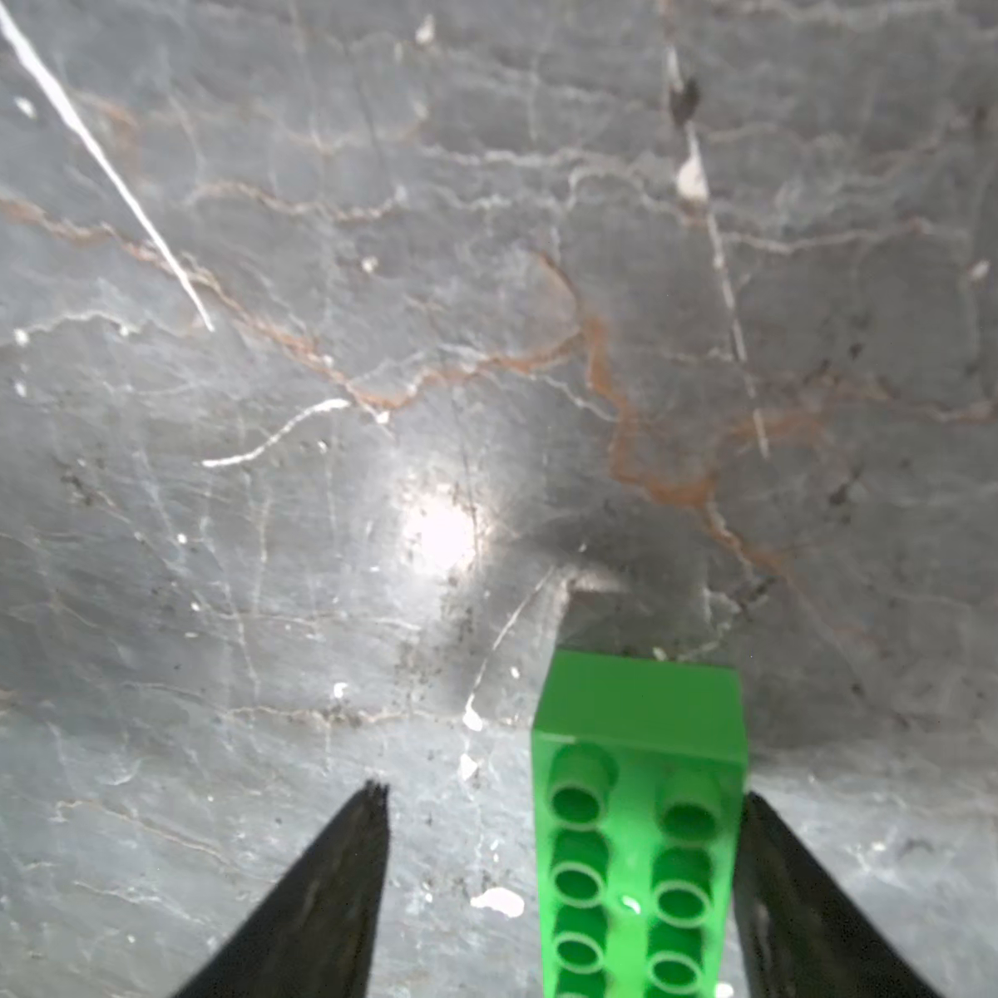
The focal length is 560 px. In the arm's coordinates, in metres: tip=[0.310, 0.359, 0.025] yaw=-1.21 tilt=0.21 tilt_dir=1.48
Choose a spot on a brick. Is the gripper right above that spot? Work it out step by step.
Brick: at (639, 822)
Going straight down, the gripper lands at: (569, 820)
Error right in the picture: about 0.012 m
Error up in the picture: about 0.009 m
Picture right, in the arm's axes = (cos(yaw), sin(yaw)) = (cos(-1.21), sin(-1.21)) = (0.353, -0.936)
Picture up, in the arm's axes = (-sin(yaw), cos(yaw)) = (0.936, 0.353)
Move = error right * picture right + error up * picture up = 0.012 * (0.353, -0.936) + 0.009 * (0.936, 0.353) = (0.013, -0.008) m
New position = tip + move = (0.310, 0.359) + (0.013, -0.008) = (0.323, 0.351) m
Length of the move = sqrt(0.013^2 + (-0.008)^2) = 0.015 m
Lined up (within 0.02 m)? 0.015 < 0.02, so yes
